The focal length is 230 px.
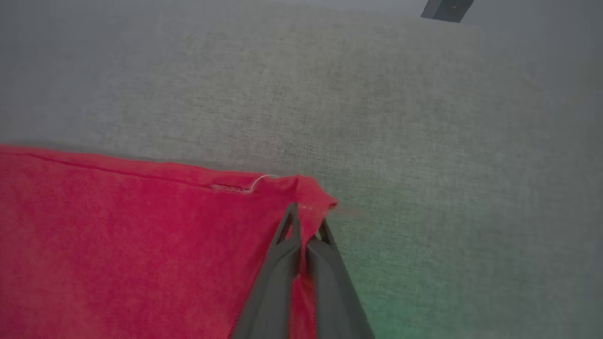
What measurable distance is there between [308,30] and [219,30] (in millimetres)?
63

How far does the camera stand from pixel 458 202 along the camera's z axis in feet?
0.41

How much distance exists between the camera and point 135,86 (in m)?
0.15

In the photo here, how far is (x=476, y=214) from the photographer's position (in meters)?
0.12

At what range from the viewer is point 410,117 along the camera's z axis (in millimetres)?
139

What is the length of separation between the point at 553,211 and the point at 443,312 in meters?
0.09

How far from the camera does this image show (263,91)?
0.475 ft

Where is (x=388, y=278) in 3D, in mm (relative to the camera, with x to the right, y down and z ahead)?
(43, 54, 115)

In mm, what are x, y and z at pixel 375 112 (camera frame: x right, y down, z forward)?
(45, -34, 140)

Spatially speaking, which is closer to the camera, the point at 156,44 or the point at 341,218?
the point at 341,218

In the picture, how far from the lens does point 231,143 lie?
0.440 ft

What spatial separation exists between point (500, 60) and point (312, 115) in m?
0.14

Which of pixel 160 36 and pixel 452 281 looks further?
pixel 160 36

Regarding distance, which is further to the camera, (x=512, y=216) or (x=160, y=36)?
(x=160, y=36)

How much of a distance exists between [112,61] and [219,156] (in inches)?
4.34

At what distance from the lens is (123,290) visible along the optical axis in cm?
10.9

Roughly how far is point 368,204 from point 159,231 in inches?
4.27

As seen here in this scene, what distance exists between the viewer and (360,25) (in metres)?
0.16

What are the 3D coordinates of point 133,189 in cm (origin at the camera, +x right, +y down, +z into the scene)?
(-8.9, 1.1, 12.3)

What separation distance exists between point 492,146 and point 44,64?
305mm

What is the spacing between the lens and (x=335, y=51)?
155 mm
